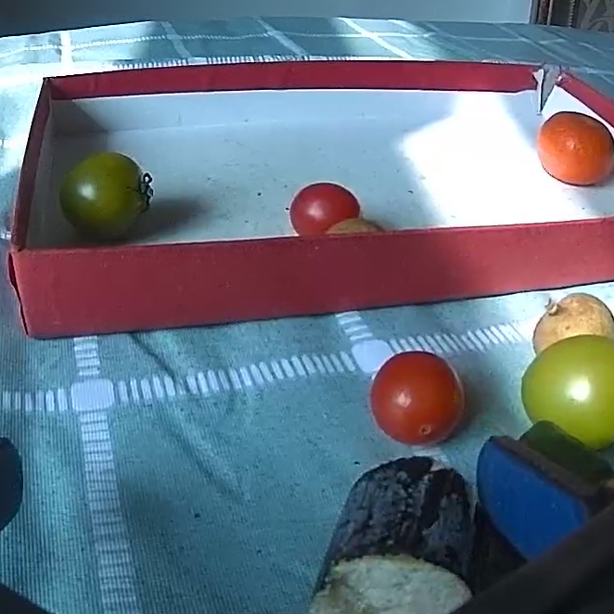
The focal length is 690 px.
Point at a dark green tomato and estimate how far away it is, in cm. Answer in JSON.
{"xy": [104, 195], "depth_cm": 25.7}
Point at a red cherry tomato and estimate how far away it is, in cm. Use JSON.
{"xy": [324, 209], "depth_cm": 26.0}
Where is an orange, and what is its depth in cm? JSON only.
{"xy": [577, 146], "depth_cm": 32.4}
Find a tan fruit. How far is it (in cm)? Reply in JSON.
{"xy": [574, 320], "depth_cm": 20.3}
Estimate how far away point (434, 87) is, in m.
0.402
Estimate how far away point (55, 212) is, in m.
0.290
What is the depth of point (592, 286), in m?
0.261
